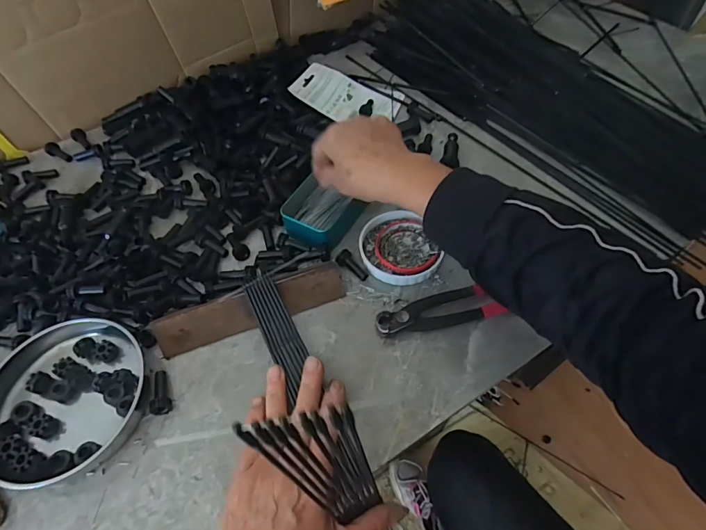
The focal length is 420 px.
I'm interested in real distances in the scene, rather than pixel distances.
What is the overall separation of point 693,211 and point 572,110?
0.185 m

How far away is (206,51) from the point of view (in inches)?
26.04

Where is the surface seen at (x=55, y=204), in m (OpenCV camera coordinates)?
(-0.370, -0.075, 0.526)

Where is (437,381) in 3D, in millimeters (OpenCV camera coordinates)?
(76, 104, 380)

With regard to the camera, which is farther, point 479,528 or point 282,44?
point 282,44

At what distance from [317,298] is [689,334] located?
0.969 ft

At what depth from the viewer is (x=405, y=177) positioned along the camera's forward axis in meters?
0.353

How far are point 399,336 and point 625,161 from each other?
0.348 meters

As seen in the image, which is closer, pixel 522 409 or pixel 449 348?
pixel 449 348

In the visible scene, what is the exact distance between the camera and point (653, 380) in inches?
9.63

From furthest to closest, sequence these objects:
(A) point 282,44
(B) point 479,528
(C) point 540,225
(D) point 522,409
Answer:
(D) point 522,409
(A) point 282,44
(B) point 479,528
(C) point 540,225

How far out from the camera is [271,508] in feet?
0.971

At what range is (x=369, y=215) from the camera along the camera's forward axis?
492 mm

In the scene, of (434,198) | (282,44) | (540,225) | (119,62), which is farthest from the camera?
(282,44)

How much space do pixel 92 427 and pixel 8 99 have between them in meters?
0.475

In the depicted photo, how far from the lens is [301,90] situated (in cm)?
60.6

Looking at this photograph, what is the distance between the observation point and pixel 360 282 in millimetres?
444

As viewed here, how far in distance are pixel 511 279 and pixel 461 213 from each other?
0.209 feet

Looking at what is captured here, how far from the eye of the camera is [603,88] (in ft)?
1.820

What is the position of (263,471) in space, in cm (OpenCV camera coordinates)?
(-6.6, 15.2, 31.1)

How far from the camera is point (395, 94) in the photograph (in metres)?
0.639

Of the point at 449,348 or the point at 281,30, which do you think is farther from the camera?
the point at 281,30

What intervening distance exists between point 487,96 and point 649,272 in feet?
1.324
